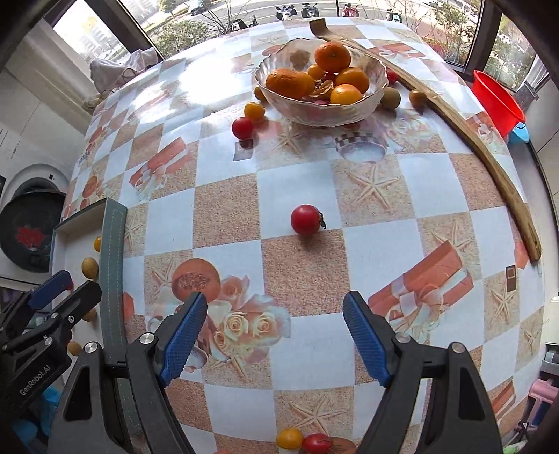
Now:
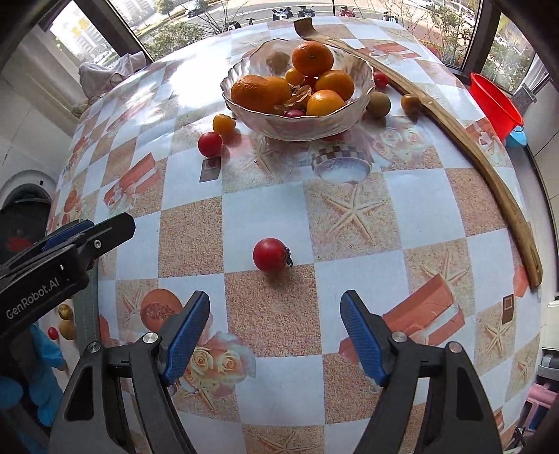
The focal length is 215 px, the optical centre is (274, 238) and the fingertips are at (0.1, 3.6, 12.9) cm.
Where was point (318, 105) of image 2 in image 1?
[340, 97]
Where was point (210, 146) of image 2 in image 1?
[242, 130]
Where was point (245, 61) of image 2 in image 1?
[273, 57]
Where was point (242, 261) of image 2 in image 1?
[279, 227]
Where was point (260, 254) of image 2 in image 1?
[296, 219]
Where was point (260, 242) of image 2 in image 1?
[296, 209]
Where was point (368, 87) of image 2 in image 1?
[382, 83]
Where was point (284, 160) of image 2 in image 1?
[311, 142]
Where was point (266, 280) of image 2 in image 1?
[300, 243]
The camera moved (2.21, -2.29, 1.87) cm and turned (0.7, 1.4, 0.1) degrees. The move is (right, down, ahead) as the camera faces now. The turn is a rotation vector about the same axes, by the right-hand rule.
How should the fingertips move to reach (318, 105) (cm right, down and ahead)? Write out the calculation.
Same point in image 1: (340, 97)
Lens distortion: too large to triangulate
Depth by eye ≈ 13.9 cm
Right of the camera ≈ 3.4 cm
Down from the camera ≈ -10.2 cm
Offset = (right, down, depth) - fingertips = (3.4, -10.2, 13.9) - (0.1, 3.6, 12.9) = (3.3, -13.8, 1.0) cm
Between the fingers? no
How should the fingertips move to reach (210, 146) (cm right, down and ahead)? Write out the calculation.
Same point in image 1: (242, 130)
Lens distortion: too large to triangulate
Depth by eye ≈ 17.2 cm
Right of the camera ≈ -5.7 cm
Down from the camera ≈ -8.1 cm
Offset = (right, down, depth) - fingertips = (-5.7, -8.1, 17.2) - (0.1, 3.6, 12.9) = (-5.8, -11.7, 4.3) cm
Between the fingers? no
